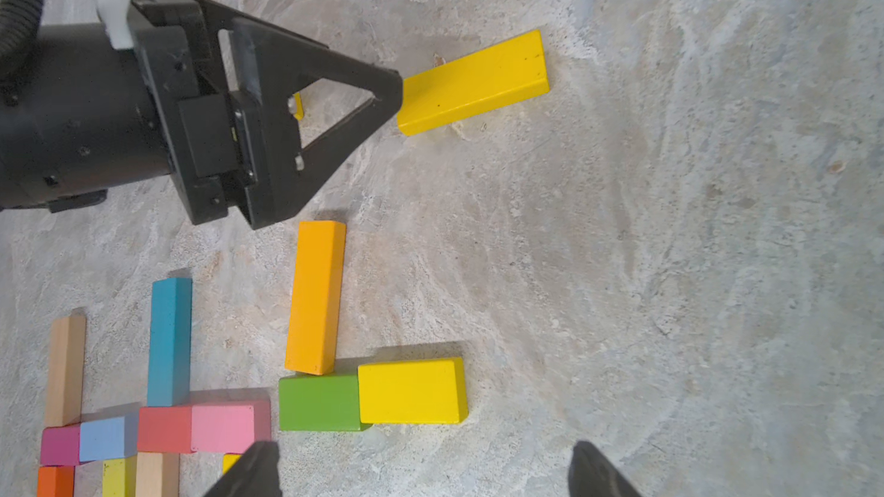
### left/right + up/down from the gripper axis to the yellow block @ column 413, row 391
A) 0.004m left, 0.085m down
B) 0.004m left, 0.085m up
A

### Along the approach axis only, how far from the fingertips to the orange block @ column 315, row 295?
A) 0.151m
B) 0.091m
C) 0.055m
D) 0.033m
A

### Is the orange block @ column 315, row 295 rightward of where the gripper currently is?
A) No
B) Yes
A

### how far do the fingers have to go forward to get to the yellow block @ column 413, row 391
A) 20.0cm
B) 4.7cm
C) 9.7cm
C

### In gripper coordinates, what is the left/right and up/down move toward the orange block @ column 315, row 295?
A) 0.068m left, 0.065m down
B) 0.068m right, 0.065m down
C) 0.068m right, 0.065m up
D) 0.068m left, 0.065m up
A

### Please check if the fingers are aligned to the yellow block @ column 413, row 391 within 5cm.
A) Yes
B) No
B

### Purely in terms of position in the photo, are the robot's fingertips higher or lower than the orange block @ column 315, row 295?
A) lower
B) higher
A

